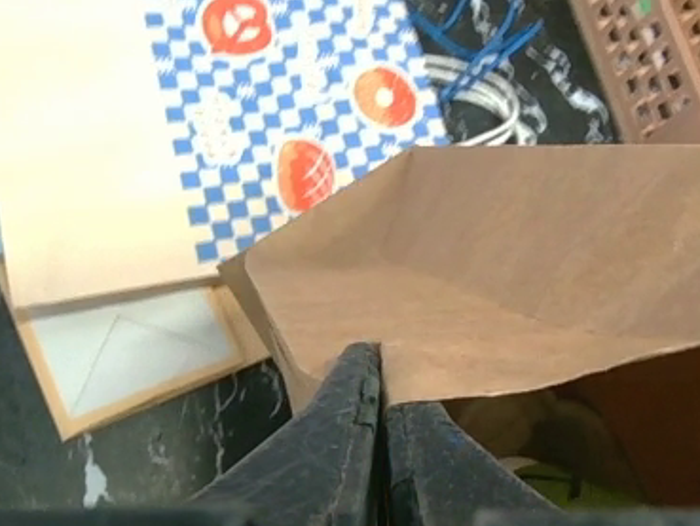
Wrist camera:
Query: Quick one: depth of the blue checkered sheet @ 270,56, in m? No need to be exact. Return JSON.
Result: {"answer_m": 0.54}
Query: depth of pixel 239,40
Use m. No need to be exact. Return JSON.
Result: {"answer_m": 0.54}
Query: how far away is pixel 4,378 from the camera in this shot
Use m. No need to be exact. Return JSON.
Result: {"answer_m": 0.46}
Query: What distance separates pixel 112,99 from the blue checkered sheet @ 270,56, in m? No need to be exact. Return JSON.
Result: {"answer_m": 0.10}
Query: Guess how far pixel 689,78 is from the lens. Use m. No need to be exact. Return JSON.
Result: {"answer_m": 0.54}
